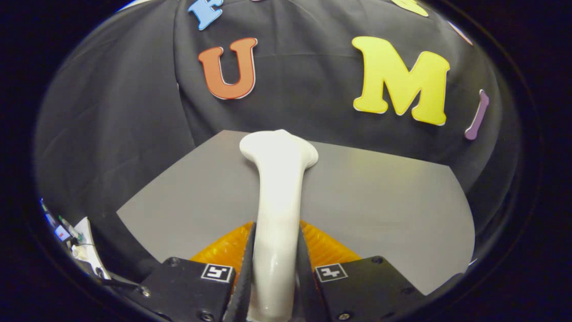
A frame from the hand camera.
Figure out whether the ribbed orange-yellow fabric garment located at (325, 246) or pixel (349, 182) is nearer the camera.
the ribbed orange-yellow fabric garment located at (325, 246)
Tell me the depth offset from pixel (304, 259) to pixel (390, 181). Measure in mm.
approx. 111 millimetres
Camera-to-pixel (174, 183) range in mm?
approx. 194 millimetres
